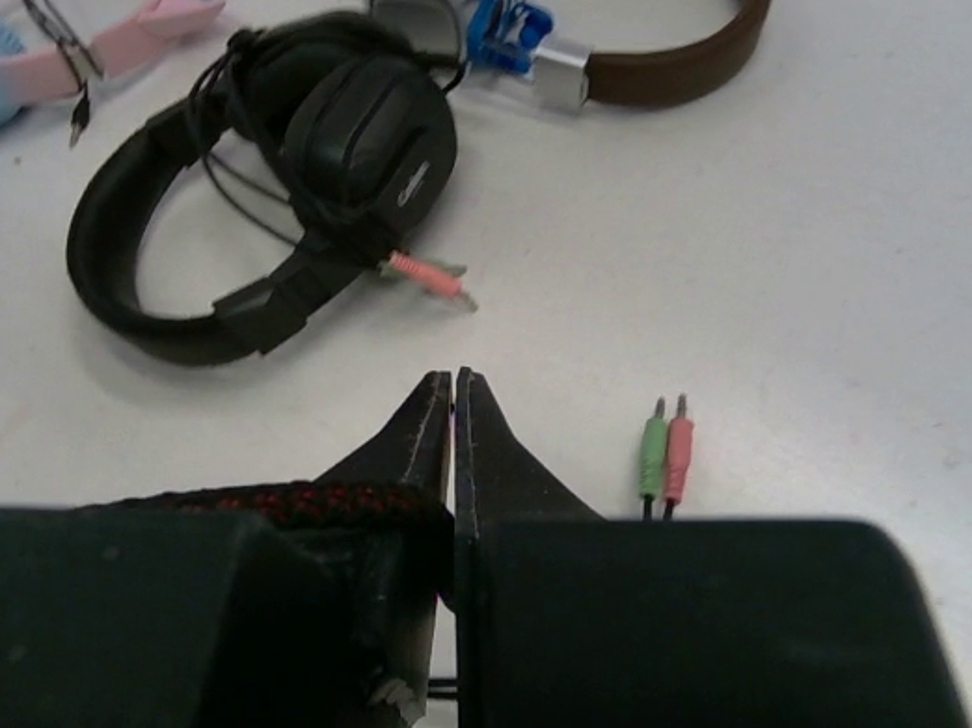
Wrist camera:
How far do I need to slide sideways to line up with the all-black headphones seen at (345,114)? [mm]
left 50 millimetres
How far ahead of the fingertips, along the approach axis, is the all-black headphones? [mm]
161 millimetres
